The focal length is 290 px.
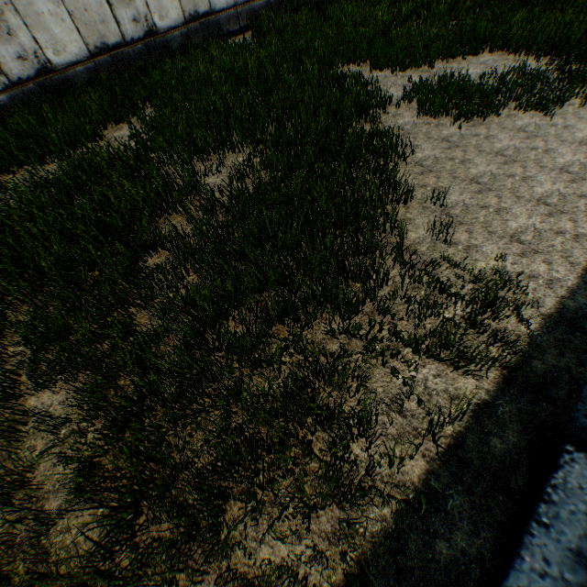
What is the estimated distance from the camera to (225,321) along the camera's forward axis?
373cm

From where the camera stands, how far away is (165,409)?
3.24 m

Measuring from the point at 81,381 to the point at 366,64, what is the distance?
10527mm

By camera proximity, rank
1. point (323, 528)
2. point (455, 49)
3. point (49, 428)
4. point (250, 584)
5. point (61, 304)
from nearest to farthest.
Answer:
point (250, 584) < point (323, 528) < point (49, 428) < point (61, 304) < point (455, 49)

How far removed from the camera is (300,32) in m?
10.4

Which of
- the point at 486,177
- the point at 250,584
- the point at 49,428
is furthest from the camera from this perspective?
the point at 486,177

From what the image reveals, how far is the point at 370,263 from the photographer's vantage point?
3.76m

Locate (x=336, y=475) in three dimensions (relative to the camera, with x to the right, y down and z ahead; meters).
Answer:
(0.34, 1.46, 2.35)

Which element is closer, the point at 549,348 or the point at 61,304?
the point at 549,348

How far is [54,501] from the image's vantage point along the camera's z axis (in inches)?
111

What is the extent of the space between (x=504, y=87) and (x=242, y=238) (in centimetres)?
688

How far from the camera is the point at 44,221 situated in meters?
5.36

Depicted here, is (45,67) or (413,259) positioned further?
(45,67)

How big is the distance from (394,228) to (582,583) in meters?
3.69

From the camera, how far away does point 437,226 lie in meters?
4.00

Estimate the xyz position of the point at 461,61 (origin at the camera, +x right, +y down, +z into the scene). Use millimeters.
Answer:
(4596, -6325, 8016)

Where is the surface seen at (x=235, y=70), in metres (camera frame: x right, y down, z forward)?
(-1.69, -6.49, 8.52)

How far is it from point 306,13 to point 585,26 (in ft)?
30.1

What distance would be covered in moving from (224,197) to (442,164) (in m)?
4.05

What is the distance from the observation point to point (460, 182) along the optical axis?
498 cm

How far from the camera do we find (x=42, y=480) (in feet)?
9.70

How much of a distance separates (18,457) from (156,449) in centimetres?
145

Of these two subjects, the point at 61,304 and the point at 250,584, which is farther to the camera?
the point at 61,304
